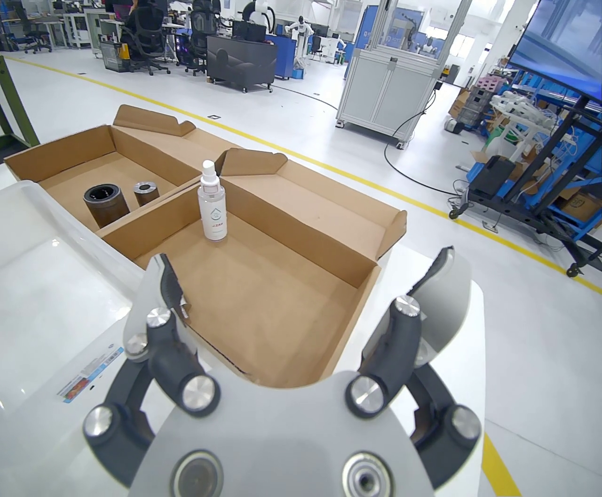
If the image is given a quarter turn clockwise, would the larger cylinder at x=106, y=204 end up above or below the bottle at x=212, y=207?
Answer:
above
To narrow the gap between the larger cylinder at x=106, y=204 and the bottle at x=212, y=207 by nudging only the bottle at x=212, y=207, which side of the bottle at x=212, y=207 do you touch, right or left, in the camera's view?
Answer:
right
